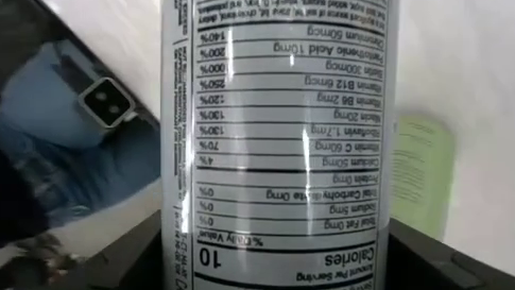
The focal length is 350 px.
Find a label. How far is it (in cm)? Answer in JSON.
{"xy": [278, 55], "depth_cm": 6.4}
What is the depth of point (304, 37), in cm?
6.3
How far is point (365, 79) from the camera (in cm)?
6.8
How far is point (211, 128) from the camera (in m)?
0.07
